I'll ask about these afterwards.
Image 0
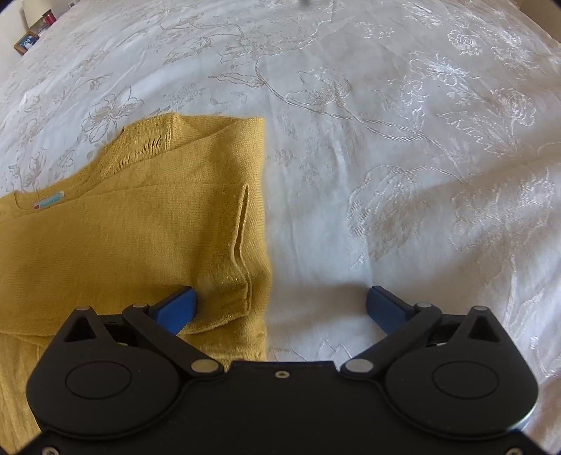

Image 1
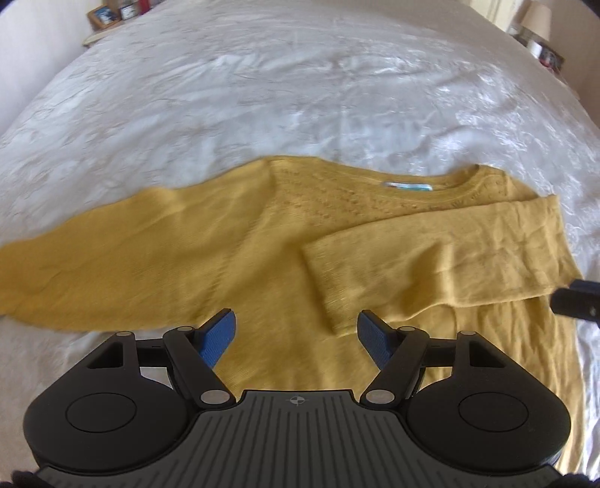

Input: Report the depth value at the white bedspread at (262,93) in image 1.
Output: 13.6 inches
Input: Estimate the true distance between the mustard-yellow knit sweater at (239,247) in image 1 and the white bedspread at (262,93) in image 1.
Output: 9.6 inches
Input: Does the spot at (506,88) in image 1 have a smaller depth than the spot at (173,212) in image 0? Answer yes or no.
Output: no
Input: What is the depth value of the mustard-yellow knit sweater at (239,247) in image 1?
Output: 9.3 inches
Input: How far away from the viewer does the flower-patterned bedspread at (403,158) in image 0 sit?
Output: 5.9 inches
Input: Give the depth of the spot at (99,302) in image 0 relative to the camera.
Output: 5.2 inches
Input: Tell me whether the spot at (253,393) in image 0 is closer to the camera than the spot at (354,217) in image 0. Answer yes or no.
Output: yes
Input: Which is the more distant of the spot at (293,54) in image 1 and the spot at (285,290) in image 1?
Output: the spot at (293,54) in image 1
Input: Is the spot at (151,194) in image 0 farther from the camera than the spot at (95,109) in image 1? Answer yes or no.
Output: no
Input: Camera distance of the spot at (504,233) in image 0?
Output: 4.6 inches
